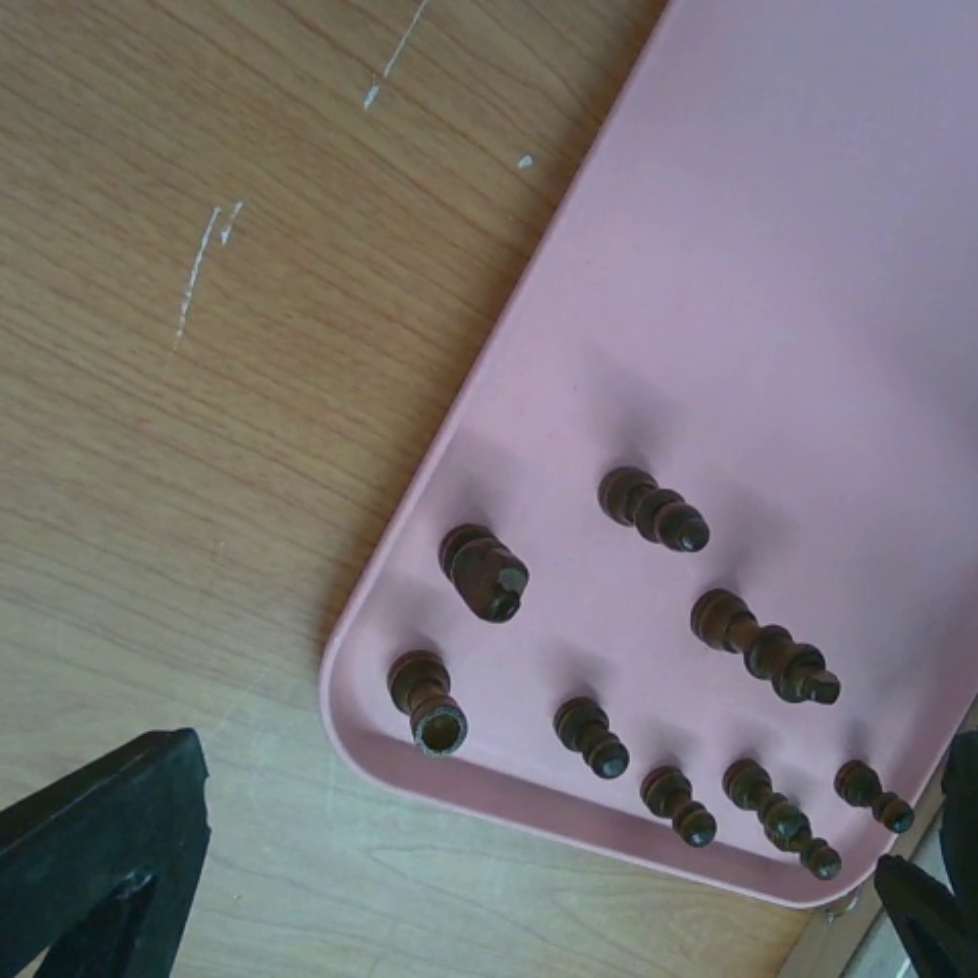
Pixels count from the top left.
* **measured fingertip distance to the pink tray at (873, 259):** 8.1 inches
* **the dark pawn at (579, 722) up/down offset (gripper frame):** down 3.4 inches
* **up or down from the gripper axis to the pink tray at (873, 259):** up
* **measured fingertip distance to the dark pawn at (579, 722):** 5.6 inches
